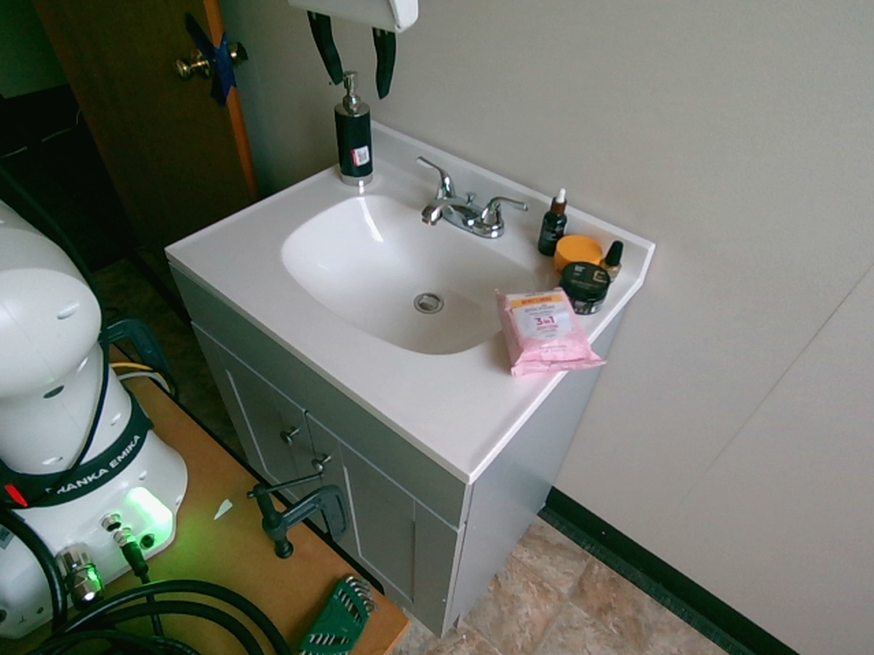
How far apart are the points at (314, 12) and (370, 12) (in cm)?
10.5
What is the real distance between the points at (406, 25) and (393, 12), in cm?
1.9
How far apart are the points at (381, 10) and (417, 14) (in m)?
0.043
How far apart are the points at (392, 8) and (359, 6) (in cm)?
5.2
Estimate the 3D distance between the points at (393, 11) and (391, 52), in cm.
7.2
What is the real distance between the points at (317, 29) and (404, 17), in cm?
16.0
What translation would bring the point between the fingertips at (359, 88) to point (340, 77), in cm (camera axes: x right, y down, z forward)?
-3.0, -2.3, 1.5
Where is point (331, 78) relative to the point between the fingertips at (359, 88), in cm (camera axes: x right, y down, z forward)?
-4.2, -1.6, 0.5
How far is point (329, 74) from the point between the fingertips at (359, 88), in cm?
4.8
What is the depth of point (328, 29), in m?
0.729
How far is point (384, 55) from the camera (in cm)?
69.9
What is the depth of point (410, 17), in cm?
64.6
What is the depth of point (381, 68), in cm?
71.3
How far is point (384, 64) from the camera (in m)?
0.710
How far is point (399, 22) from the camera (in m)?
0.644
